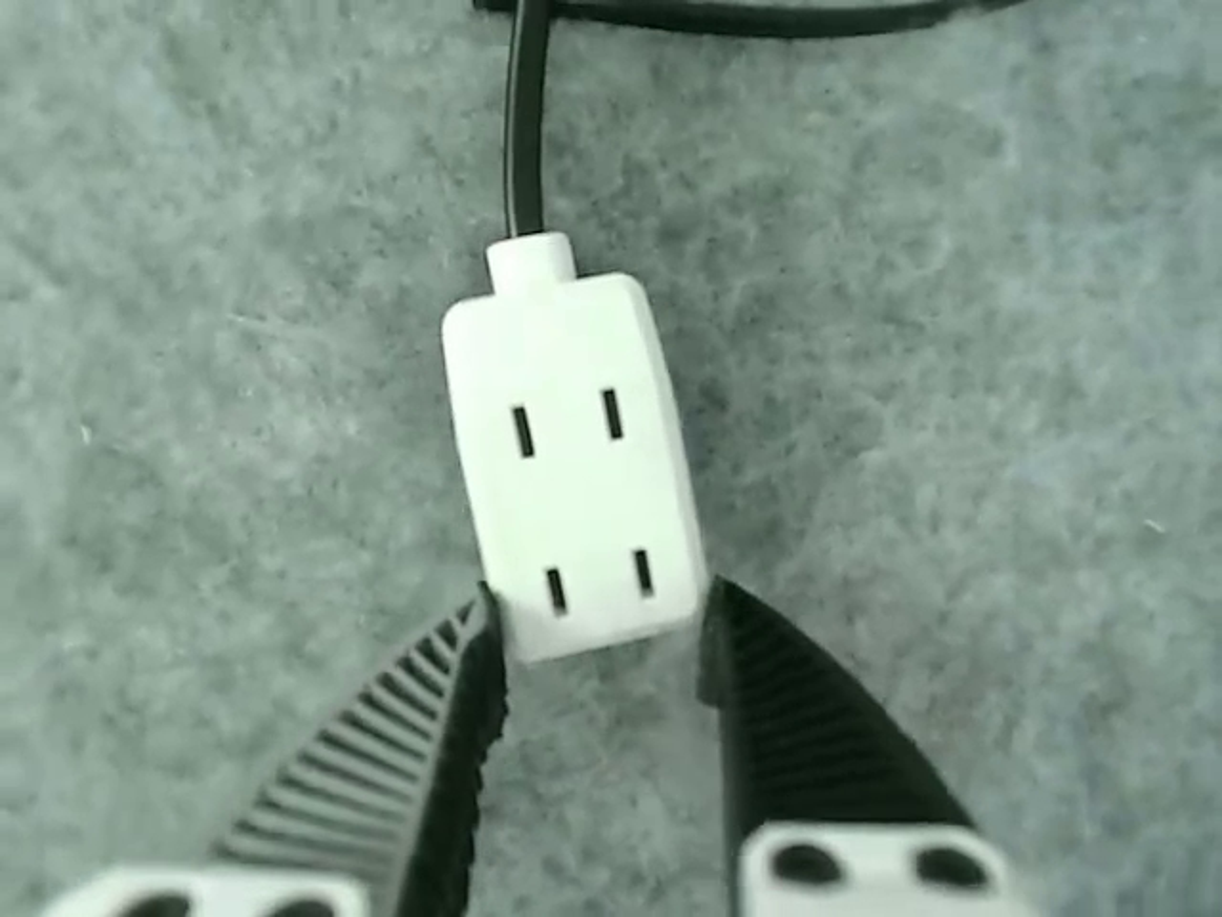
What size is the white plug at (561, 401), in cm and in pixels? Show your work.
True size: about 5.7 cm
Edge pixels: (527, 238), (612, 644)
Apparent size = sqrt((612 - 527)^2 + (644 - 238)^2) = 415 px
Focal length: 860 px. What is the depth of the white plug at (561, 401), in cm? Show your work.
Depth = focal length * true size / apparent size = 860 * 5.7 / 415 = 11.8 cm
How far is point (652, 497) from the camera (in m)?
0.115
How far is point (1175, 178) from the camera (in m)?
0.145
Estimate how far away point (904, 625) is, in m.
0.146
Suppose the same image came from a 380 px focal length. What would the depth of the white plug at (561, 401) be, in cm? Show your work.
Depth = focal length * true size / apparent size = 380 * 5.7 / 415 = 5.2 cm
